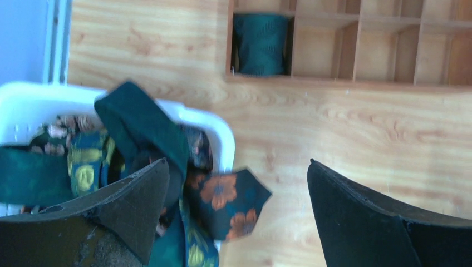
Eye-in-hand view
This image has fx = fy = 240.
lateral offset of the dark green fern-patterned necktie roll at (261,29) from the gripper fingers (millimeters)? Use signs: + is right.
+25
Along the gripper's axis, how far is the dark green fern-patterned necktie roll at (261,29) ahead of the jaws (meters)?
0.192
